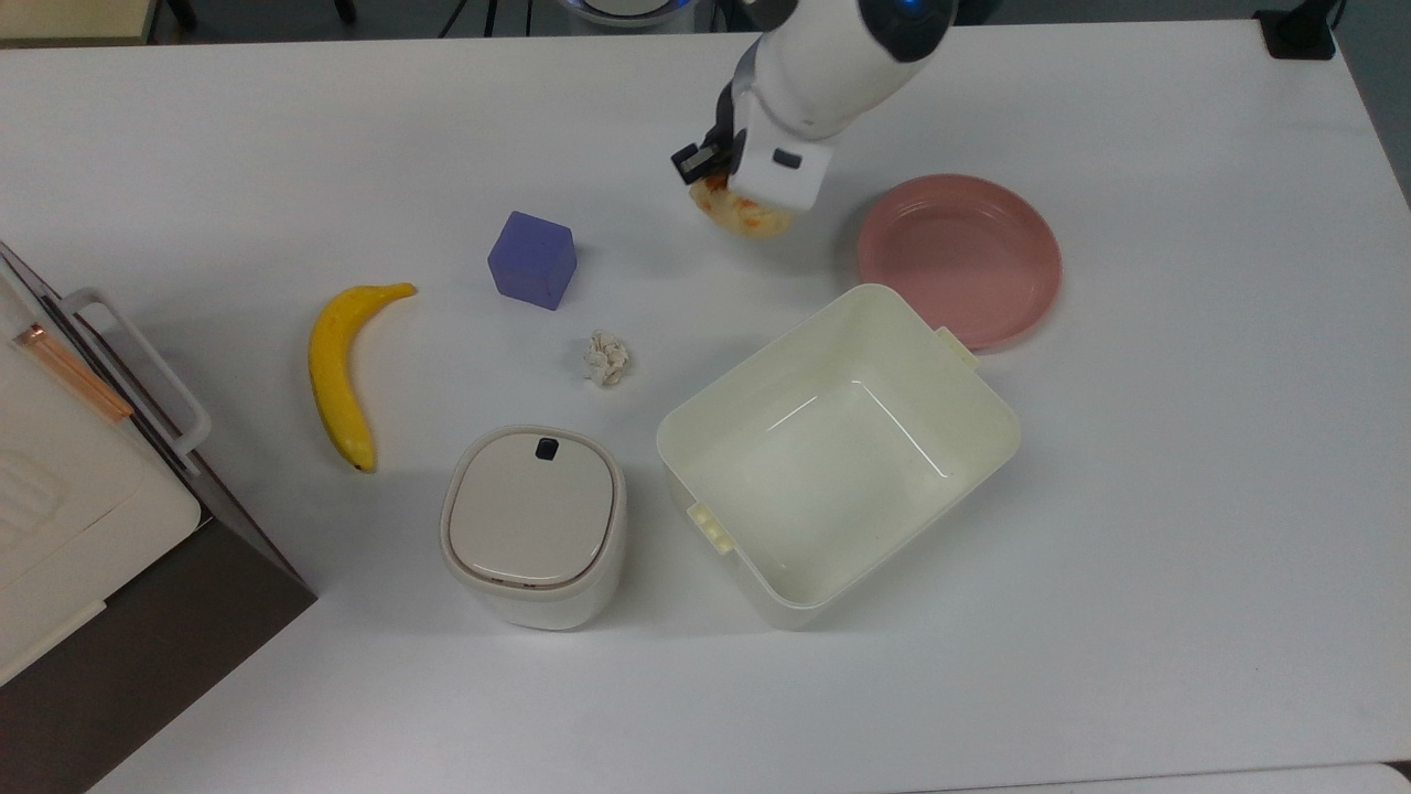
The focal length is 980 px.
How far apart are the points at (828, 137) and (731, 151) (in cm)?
9.9
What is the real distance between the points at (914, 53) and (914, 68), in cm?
1.4
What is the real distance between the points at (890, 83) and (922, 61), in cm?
2.2
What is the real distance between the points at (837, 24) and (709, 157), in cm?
24.0
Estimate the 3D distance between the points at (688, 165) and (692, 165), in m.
0.004
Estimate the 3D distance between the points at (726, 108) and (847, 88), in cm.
15.9
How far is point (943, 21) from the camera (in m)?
0.59
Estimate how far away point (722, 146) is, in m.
0.78
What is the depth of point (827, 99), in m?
0.63
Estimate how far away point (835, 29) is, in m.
0.58
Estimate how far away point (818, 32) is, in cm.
59.4
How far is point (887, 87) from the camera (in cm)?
61.4
